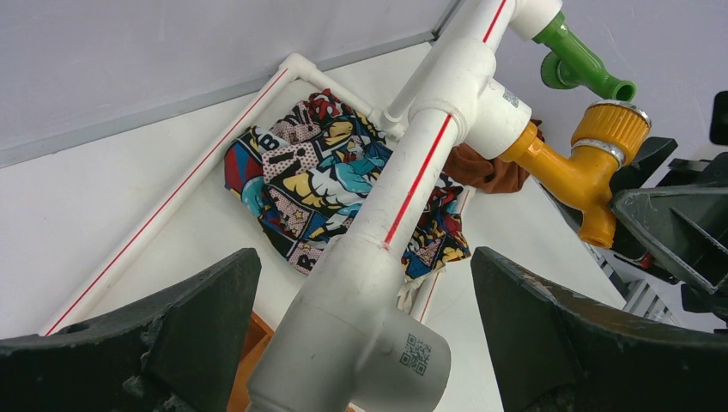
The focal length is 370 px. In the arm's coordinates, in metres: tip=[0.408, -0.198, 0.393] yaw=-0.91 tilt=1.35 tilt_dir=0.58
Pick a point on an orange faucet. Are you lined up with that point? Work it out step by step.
Orange faucet: at (615, 124)
Spot straight below the gripper: (364, 253)
Error right in the picture ≈ 0.152 m
Error up in the picture ≈ 0.092 m
Picture right, in the arm's axes = (cos(yaw), sin(yaw)) = (cos(-0.91), sin(-0.91)) = (0.614, -0.790)
Picture up, in the arm's axes = (-sin(yaw), cos(yaw)) = (0.790, 0.614)
Move = error right * picture right + error up * picture up = 0.152 * (0.614, -0.790) + 0.092 * (0.790, 0.614) = (0.166, -0.064) m
New position = tip + move = (0.408, -0.198) + (0.166, -0.064) = (0.574, -0.262) m
Length of the move = sqrt(0.166^2 + (-0.064)^2) = 0.178 m
Lined up (within 0.02 m)? 0.178 >= 0.02, so no
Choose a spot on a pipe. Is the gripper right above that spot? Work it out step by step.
Pipe: at (87, 295)
Spot straight below the gripper: (364, 253)
Error right in the picture ≈ -0.199 m
Error up in the picture ≈ 0.044 m (measured parallel to the ground, though from here the point appears below the landing spot)
Picture right, in the arm's axes = (cos(yaw), sin(yaw)) = (cos(-0.91), sin(-0.91)) = (0.614, -0.790)
Picture up, in the arm's axes = (-sin(yaw), cos(yaw)) = (0.790, 0.614)
Move = error right * picture right + error up * picture up = -0.199 * (0.614, -0.790) + 0.044 * (0.790, 0.614) = (-0.087, 0.184) m
New position = tip + move = (0.408, -0.198) + (-0.087, 0.184) = (0.321, -0.014) m
Length of the move = sqrt((-0.087)^2 + 0.184^2) = 0.204 m
Lined up (within 0.02 m)? 0.204 >= 0.02, so no
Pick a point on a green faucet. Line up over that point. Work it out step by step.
Green faucet: at (572, 68)
Spot straight below the gripper: (364, 253)
Error right in the picture ≈ 0.194 m
Error up in the picture ≈ 0.195 m
Picture right, in the arm's axes = (cos(yaw), sin(yaw)) = (cos(-0.91), sin(-0.91)) = (0.614, -0.790)
Picture up, in the arm's axes = (-sin(yaw), cos(yaw)) = (0.790, 0.614)
Move = error right * picture right + error up * picture up = 0.194 * (0.614, -0.790) + 0.195 * (0.790, 0.614) = (0.273, -0.034) m
New position = tip + move = (0.408, -0.198) + (0.273, -0.034) = (0.681, -0.232) m
Length of the move = sqrt(0.273^2 + (-0.034)^2) = 0.275 m
Already lined up (within 0.02 m)? 0.275 >= 0.02, so no
